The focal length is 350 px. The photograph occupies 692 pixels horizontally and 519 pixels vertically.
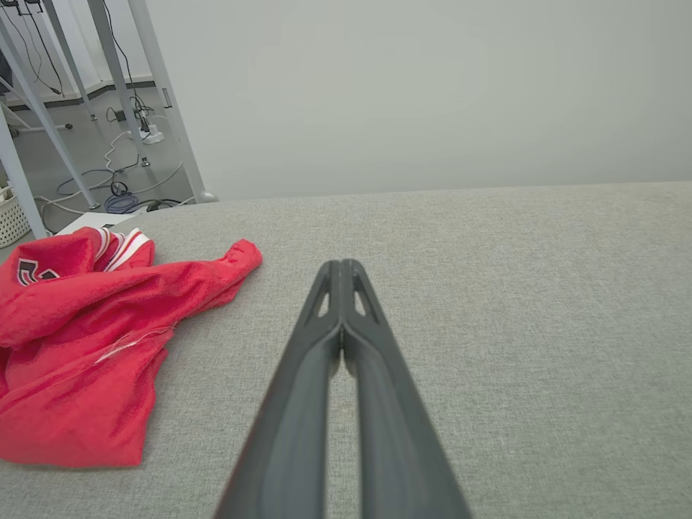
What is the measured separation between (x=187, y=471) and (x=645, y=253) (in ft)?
1.356

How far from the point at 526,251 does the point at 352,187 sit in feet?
1.421

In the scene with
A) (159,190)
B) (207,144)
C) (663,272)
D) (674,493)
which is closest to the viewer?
(674,493)

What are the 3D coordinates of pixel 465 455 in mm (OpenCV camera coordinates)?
(69, 113, 209)

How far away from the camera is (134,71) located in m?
2.363

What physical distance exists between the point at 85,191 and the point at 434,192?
1275 mm

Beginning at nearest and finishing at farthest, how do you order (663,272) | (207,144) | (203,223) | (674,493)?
(674,493), (663,272), (203,223), (207,144)

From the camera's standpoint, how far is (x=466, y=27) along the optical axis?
1.743 feet

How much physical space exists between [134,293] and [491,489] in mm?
253

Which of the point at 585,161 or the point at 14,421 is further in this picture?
the point at 585,161

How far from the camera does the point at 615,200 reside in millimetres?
420

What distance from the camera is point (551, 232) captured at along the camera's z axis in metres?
0.362

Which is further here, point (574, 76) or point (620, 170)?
point (620, 170)

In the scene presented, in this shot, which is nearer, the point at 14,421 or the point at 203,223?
the point at 14,421

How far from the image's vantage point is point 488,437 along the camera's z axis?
215 mm

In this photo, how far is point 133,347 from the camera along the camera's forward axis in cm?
22.9

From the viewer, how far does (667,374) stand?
0.780ft

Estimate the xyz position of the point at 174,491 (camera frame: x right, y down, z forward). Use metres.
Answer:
(-0.100, 0.136, 0.200)

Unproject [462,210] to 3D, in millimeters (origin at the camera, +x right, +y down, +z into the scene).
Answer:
(134, -57, 410)

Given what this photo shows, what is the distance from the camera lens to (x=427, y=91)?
595 millimetres

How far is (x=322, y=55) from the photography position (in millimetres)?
559

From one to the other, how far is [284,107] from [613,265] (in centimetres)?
53.4

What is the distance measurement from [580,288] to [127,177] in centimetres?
163.9
